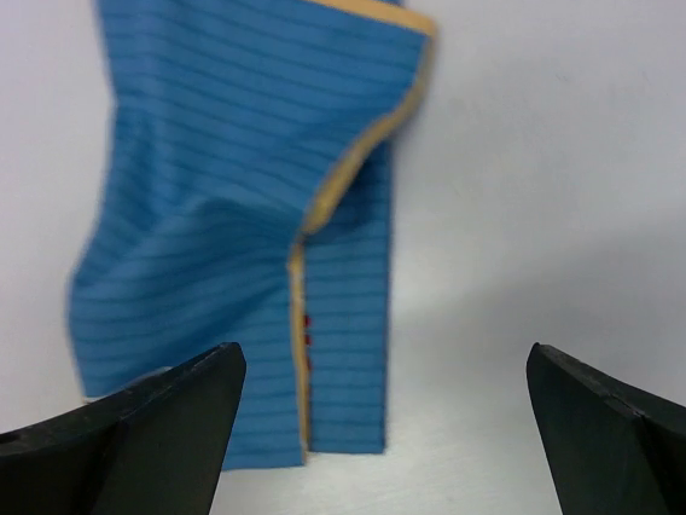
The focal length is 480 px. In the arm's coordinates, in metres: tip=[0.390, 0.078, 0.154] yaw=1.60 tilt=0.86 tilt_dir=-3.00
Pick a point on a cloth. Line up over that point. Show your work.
Cloth: at (256, 104)
Spot straight below the gripper: (418, 320)
Gap right in the picture ≈ -0.104 m
Gap up in the picture ≈ 0.139 m
Picture right, in the arm's axes = (cos(yaw), sin(yaw)) = (cos(1.60), sin(1.60)) = (-0.029, 1.000)
Picture up, in the arm's axes = (-sin(yaw), cos(yaw)) = (-1.000, -0.029)
Move = gap right × picture right + gap up × picture up = -0.104 × (-0.029, 1.000) + 0.139 × (-1.000, -0.029) = (-0.136, -0.108) m
Target = tip + move = (0.390, 0.078) + (-0.136, -0.108) = (0.254, -0.030) m
Distance to move = √((-0.136)² + (-0.108)²) = 0.174 m
Lined up before the move (within 0.02 m)? 0.174 ≥ 0.02, so no
